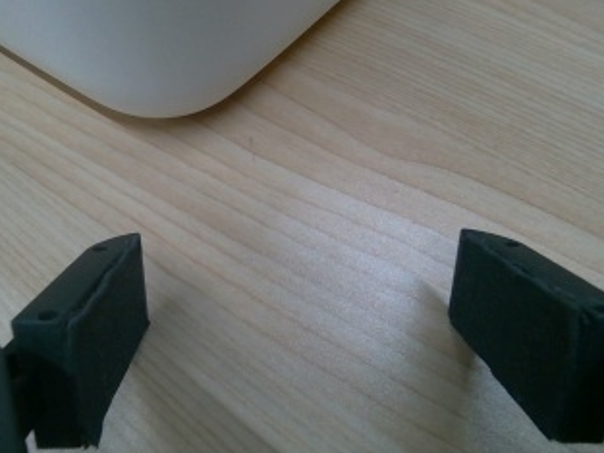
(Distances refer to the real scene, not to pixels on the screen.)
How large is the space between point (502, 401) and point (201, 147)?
10.7 cm

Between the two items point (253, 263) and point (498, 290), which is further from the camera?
point (253, 263)

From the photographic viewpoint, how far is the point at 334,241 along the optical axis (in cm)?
11.9

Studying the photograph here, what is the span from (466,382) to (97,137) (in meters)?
0.127

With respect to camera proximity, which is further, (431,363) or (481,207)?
(481,207)

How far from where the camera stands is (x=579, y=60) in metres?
0.163

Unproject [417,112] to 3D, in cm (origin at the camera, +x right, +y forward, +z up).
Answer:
(3.8, 14.5, 3.8)

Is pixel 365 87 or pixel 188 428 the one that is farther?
pixel 365 87

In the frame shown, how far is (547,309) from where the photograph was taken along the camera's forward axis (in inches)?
2.74

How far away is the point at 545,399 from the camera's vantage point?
0.071 metres

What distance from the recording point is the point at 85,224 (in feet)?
0.379

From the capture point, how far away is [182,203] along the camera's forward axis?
0.121m

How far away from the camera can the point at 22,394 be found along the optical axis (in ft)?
0.176

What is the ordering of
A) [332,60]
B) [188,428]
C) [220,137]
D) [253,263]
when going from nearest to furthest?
1. [188,428]
2. [253,263]
3. [220,137]
4. [332,60]

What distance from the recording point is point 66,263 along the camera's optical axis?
0.357 ft

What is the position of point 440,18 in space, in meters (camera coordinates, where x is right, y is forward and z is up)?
(0.054, 0.171, 0.083)

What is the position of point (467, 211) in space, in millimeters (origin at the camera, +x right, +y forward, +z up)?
(48, 127, 5)

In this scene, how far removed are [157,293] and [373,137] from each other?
0.271ft

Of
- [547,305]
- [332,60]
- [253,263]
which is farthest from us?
[332,60]

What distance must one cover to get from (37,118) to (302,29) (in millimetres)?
97

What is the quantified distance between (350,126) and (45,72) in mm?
111

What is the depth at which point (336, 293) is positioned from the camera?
11.2 cm

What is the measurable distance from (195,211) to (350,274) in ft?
0.156
